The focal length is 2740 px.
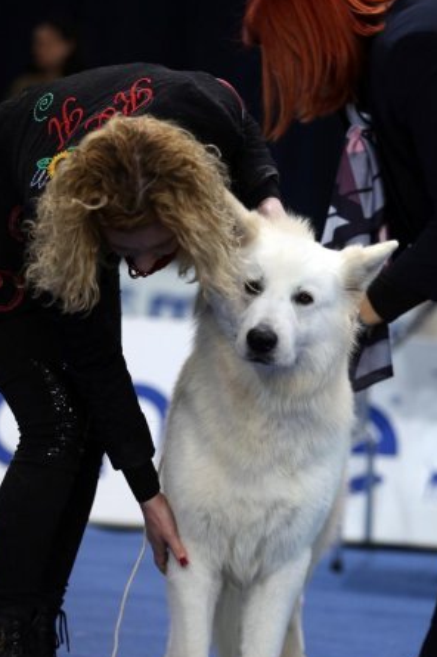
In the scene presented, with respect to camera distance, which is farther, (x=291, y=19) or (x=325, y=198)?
(x=325, y=198)

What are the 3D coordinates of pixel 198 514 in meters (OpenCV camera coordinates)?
(-0.04, 0.39, 5.76)

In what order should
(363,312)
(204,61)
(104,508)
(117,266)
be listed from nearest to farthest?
1. (117,266)
2. (363,312)
3. (104,508)
4. (204,61)

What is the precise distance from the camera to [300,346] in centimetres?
596

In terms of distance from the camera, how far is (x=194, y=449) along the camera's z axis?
5880 mm

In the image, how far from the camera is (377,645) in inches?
320

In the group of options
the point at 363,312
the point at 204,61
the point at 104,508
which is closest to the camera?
the point at 363,312

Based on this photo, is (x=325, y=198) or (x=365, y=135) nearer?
(x=365, y=135)

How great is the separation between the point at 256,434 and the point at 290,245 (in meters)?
0.44

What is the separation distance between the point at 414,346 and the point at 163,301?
5.39 ft

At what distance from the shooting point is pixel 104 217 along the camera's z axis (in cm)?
477

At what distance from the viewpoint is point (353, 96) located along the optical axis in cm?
626

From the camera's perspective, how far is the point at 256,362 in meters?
5.77

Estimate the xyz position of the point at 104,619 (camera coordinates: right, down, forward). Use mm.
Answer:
(-344, 875, 8247)

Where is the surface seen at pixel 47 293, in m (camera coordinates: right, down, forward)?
(-0.35, -0.07, 5.56)

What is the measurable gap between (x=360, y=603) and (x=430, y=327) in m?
2.96

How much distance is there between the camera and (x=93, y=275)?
15.9 ft

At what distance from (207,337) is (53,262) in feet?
4.39

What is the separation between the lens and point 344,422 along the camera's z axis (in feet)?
20.1

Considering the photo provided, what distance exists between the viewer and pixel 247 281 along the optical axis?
19.3 ft

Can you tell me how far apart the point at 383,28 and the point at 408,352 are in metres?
5.85

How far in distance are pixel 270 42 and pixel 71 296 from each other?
135 centimetres
